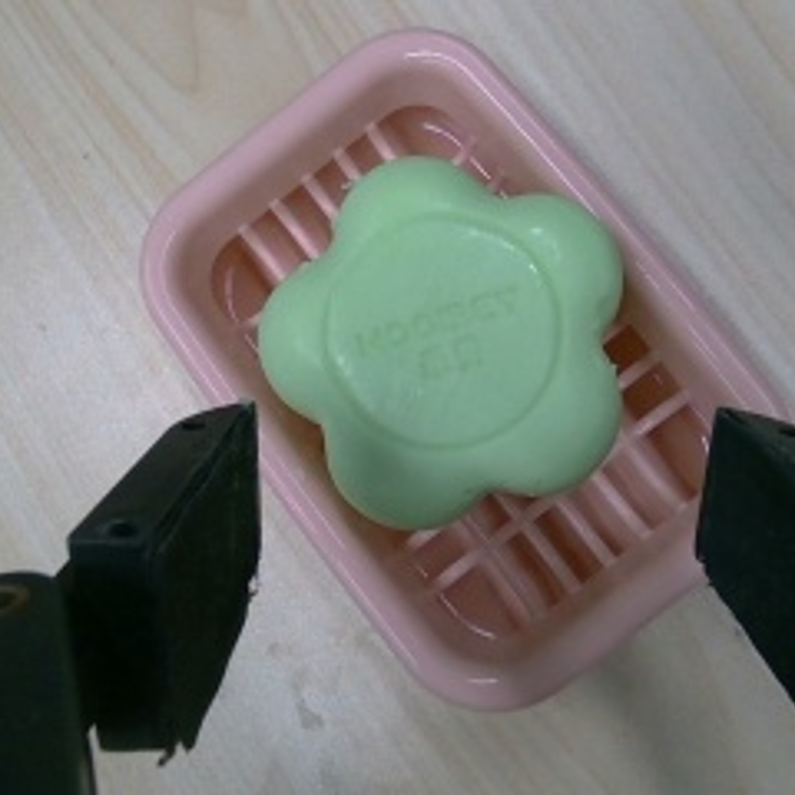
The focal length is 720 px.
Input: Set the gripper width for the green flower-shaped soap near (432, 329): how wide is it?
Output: 5.8 centimetres
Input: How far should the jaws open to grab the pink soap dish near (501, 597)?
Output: 8.4 centimetres
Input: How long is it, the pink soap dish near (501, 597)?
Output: 12.0 centimetres
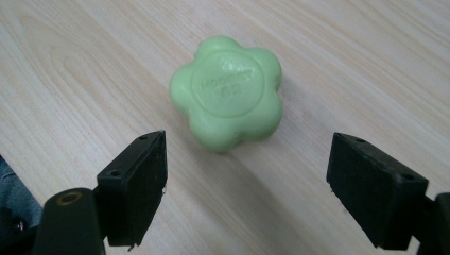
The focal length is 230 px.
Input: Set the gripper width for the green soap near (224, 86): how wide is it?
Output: 6.2 centimetres
